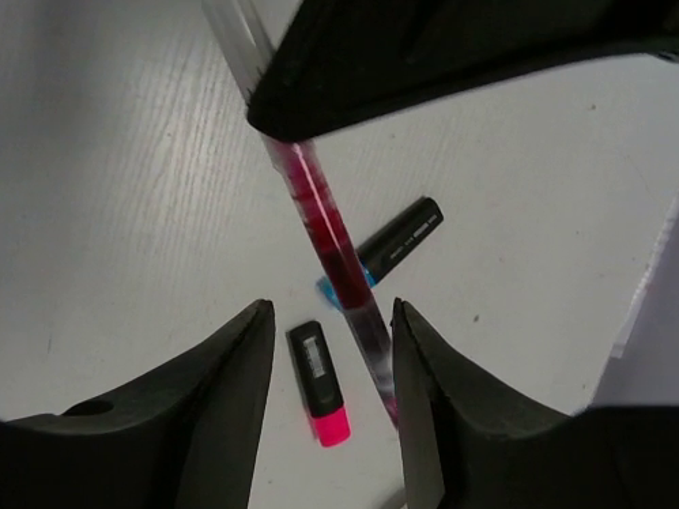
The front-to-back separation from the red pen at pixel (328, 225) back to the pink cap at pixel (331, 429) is 275 mm.
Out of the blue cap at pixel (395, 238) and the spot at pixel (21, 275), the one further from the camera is the blue cap at pixel (395, 238).
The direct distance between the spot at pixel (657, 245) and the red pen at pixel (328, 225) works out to 553 mm.
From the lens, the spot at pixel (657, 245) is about 563 mm away.
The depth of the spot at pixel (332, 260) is 135 mm.
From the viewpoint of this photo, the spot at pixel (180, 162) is 310 mm away.
